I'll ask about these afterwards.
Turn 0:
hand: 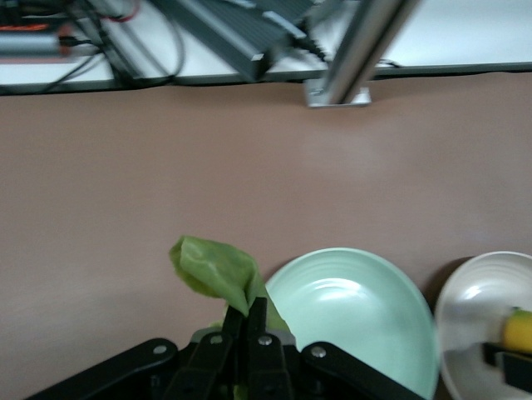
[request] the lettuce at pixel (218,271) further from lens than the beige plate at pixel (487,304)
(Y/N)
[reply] N.
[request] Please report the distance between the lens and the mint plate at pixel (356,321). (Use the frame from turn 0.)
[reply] 0.345 m.
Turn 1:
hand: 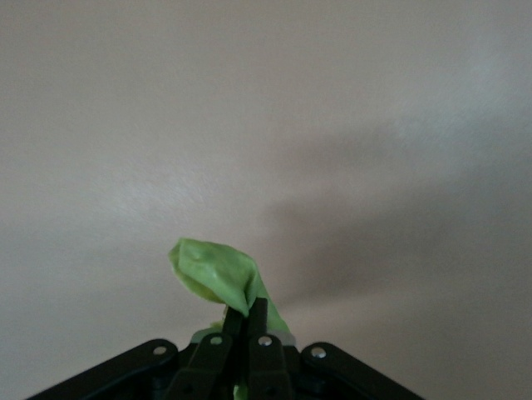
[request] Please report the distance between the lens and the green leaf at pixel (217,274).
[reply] 0.146 m.
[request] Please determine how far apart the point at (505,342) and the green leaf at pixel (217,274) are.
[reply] 0.302 m.
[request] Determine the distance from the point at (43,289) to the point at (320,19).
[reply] 0.357 m.
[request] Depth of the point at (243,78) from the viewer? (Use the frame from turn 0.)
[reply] 0.419 m.
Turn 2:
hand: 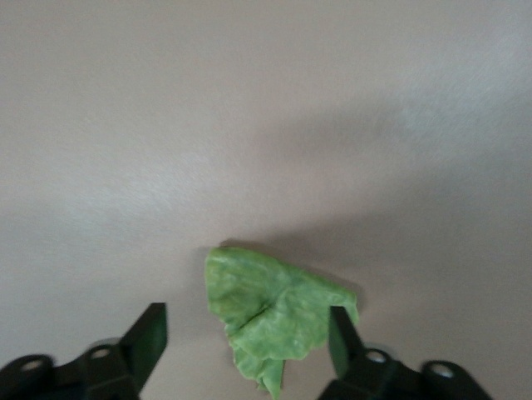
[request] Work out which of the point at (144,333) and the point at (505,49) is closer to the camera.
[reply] The point at (144,333).
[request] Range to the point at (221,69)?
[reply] 0.213 m.
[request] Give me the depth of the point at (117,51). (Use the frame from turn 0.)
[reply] 0.404 m.
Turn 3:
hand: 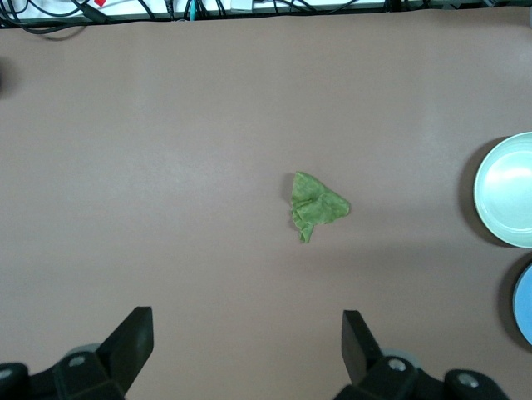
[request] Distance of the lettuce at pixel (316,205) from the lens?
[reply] 0.562 m.
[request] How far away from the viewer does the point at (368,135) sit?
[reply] 0.573 m.
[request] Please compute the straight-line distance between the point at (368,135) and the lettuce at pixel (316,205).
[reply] 0.158 m.
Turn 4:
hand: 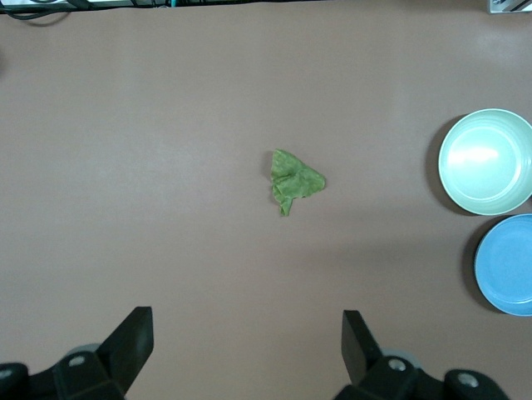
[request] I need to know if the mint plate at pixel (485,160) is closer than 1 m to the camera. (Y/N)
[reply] Y.
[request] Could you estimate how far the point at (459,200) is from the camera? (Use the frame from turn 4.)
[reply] 0.609 m.
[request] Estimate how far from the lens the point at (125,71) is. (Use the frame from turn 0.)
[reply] 0.402 m.
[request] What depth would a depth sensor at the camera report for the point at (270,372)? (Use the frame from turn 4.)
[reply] 0.638 m.
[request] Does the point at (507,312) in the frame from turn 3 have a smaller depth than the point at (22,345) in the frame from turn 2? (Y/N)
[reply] N.
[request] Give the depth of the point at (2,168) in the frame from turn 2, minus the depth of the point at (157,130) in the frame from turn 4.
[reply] -0.387 m.
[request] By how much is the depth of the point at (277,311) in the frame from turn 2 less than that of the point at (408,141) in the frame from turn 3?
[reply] 0.353 m.
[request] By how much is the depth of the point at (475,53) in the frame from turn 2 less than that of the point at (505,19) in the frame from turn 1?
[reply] 0.068 m.
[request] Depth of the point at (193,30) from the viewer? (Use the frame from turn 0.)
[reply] 0.413 m.
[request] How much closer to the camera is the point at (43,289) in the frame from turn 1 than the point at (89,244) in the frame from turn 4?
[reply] 0.317 m.
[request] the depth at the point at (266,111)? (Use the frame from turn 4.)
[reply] 0.613 m.
